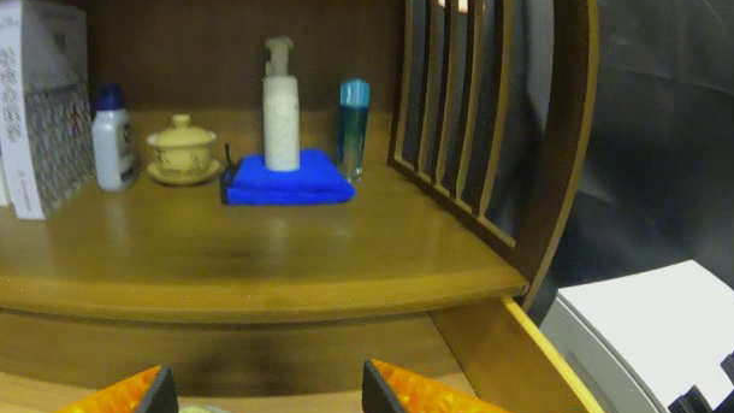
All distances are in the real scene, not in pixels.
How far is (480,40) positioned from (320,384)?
15.26 inches

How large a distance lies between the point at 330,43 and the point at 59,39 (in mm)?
341

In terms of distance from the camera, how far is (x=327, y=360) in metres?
0.32

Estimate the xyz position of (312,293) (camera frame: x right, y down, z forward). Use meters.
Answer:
(-0.034, 0.066, 0.253)

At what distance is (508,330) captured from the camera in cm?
27.9

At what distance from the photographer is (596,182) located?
0.87 metres

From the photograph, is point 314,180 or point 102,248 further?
point 314,180

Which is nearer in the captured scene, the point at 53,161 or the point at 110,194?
the point at 53,161

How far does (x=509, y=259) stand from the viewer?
0.32 m

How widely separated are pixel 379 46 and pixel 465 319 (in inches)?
16.21

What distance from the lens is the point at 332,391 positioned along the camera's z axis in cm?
28.5

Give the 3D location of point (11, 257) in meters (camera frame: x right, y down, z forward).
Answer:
(-0.279, 0.049, 0.218)

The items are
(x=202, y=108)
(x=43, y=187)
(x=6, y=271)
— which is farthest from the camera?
(x=202, y=108)

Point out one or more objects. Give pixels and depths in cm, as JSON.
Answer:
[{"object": "blue cap", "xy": [111, 98], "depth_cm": 33.3}, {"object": "saucer", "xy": [182, 181], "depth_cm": 39.6}, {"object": "folded blue cloth", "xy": [288, 183], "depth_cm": 39.5}, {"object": "teal bottle", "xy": [355, 124], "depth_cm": 45.4}, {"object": "white pump bottle", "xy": [279, 107], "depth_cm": 43.3}]

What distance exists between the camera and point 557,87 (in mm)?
264

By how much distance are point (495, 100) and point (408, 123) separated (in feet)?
0.68

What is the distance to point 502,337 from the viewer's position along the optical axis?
0.28 metres

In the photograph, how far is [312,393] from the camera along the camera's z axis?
28.0cm
